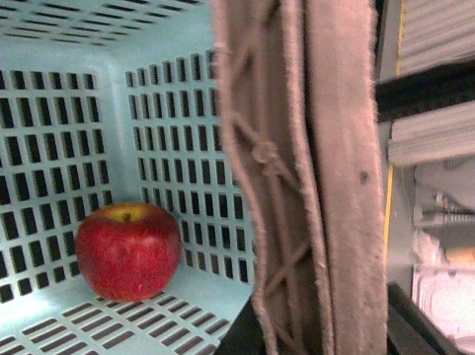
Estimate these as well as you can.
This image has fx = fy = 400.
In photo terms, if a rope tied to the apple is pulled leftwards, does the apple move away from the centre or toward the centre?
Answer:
away from the centre
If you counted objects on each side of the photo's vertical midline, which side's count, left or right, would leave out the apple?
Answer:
right
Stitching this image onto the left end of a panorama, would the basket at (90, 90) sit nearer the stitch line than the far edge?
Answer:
no
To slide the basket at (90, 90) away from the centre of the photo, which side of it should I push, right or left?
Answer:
right
